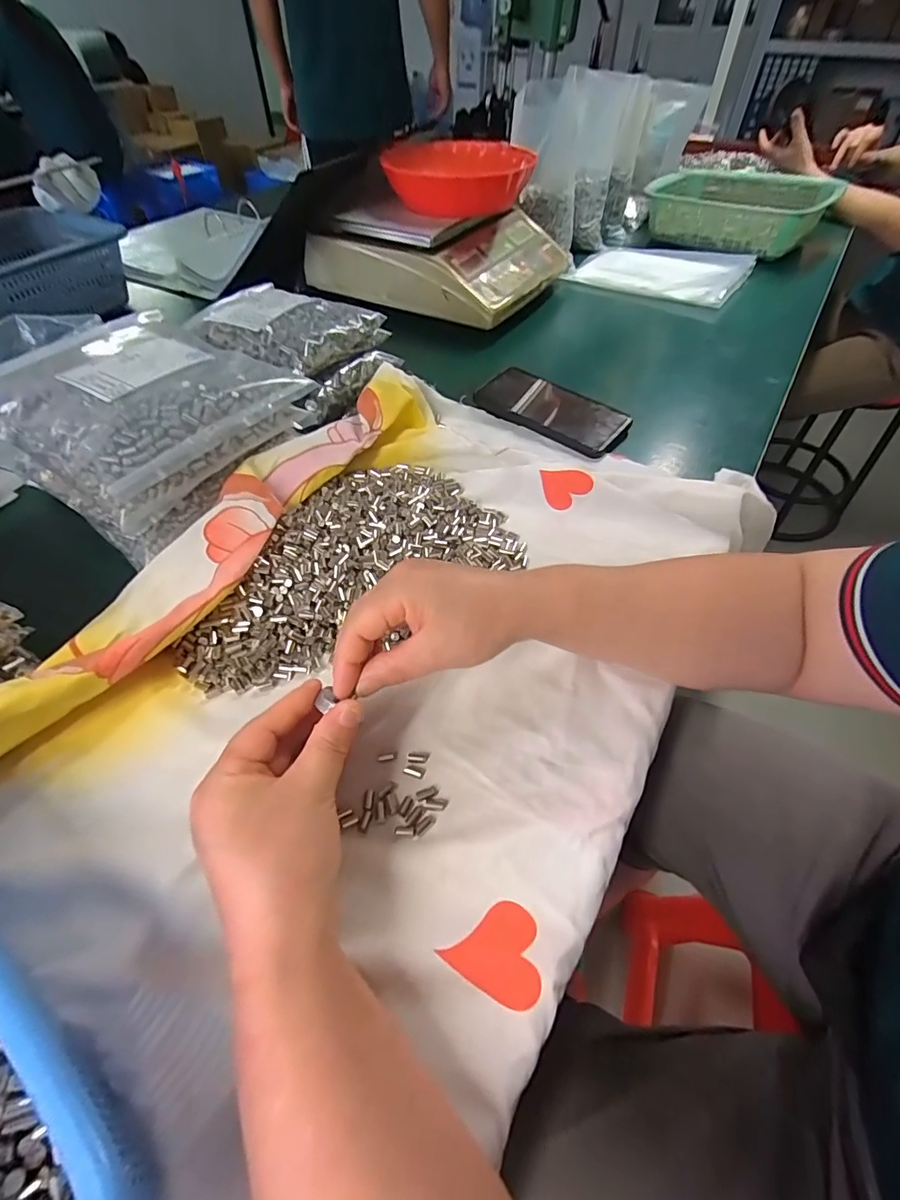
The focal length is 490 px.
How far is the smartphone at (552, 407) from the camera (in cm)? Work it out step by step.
Opposite edges: (484, 384), (619, 443)
Physical span parallel to the image plane ≈ 16.2 cm
Apparent span = √((619 - 484)² + (443 - 384)²) = 147 px
Distance from the camera = focal length · physical span / apparent span = 490 · 16.2 / 147 = 54.0 cm
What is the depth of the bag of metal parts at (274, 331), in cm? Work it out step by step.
Opposite edges: (204, 308), (371, 350)
Physical span parallel to the image plane ≈ 17.7 cm
Apparent span = √((371 - 204)² + (350 - 308)²) = 172 px
Distance from the camera = focal length · physical span / apparent span = 490 · 17.7 / 172 = 50.4 cm
